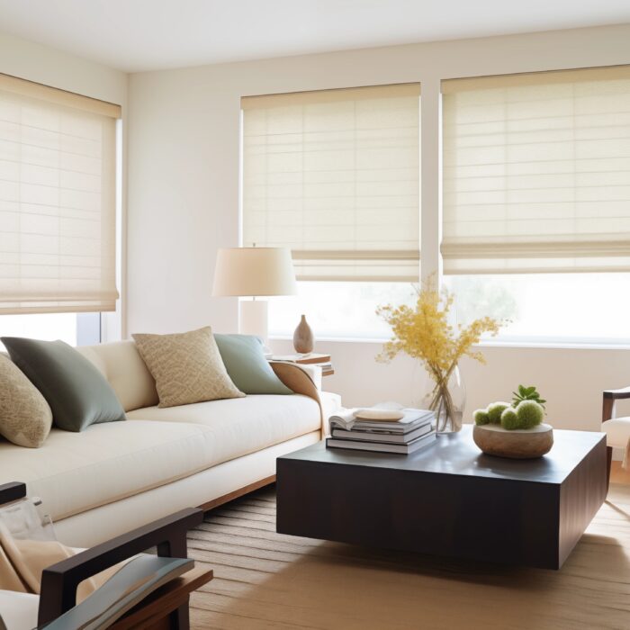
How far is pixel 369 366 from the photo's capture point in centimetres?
631

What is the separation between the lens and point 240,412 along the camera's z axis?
163 inches

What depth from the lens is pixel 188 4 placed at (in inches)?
213

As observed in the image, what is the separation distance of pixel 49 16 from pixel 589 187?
3840 mm

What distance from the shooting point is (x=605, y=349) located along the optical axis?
5723 mm

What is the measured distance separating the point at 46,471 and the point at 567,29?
467 centimetres

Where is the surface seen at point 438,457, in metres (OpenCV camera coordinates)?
(0.51, 0.58, 3.42)

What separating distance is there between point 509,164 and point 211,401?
2.91m

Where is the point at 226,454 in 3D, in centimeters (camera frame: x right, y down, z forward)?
(-41, 65, 387)

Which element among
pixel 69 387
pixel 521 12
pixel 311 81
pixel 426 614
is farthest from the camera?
pixel 311 81

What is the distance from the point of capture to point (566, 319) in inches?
237

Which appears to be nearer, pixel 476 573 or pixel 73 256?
pixel 476 573

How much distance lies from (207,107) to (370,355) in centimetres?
242

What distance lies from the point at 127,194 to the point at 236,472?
3775 mm

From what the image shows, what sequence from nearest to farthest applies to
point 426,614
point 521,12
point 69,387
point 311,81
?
point 426,614 < point 69,387 < point 521,12 < point 311,81

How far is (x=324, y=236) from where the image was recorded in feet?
21.1

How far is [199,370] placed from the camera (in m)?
4.47

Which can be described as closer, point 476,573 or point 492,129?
point 476,573

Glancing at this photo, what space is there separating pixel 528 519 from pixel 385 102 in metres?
4.04

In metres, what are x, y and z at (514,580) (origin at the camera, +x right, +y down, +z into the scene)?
(0.74, 0.99, 3.11)

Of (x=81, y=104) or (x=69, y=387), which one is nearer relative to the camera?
(x=69, y=387)

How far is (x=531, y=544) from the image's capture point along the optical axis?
2.96 m

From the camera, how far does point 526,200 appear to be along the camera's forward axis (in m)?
5.94
